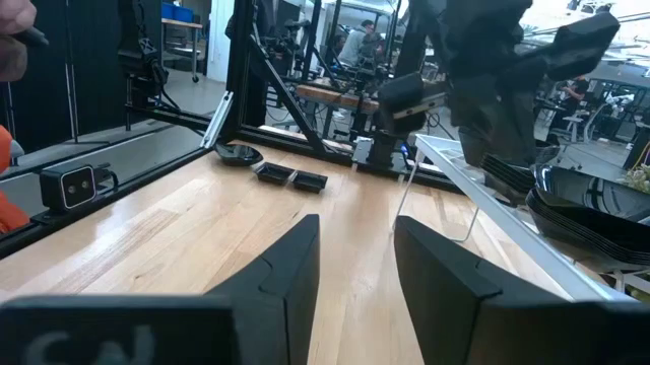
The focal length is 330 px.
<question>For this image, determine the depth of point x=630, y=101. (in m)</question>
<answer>approximately 3.516m</answer>
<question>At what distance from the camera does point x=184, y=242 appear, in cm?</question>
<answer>approximately 38.8cm</answer>
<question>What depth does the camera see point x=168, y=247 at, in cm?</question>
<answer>approximately 37.4cm</answer>
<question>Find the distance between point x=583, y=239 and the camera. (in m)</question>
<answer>approximately 0.193m</answer>
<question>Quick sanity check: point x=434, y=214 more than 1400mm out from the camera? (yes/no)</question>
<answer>no</answer>
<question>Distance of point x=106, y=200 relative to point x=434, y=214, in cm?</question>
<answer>approximately 52.5cm</answer>
